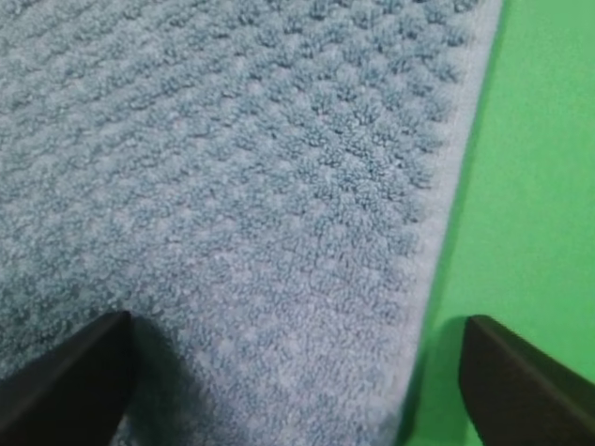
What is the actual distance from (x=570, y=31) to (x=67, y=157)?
136mm

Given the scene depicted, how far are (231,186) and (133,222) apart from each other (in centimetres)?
2.8

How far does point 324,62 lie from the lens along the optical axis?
0.12 meters

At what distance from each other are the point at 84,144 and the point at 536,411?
12.2cm

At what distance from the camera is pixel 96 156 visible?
125 mm

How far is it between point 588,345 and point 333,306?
7.0cm

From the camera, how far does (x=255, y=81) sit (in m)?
0.12

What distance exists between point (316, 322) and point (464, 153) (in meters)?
0.06

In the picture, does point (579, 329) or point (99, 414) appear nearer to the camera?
point (99, 414)

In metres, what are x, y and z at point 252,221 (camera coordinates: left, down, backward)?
(0.012, -0.001, -0.124)

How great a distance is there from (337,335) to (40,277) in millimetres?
82

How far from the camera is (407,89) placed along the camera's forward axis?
12.2 cm

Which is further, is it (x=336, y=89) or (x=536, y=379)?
(x=336, y=89)

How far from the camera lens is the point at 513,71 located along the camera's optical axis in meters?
0.12

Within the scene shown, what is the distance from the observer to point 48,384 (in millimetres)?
84

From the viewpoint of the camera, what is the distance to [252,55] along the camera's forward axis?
123mm

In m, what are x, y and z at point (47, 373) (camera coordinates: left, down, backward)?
(0.046, 0.028, -0.087)

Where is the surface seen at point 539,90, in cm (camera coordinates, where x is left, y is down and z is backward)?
(-6.3, -3.5, -12.2)

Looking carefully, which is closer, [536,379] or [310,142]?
[536,379]

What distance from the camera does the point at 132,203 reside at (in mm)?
125

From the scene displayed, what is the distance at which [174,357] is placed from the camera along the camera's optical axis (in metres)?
0.13
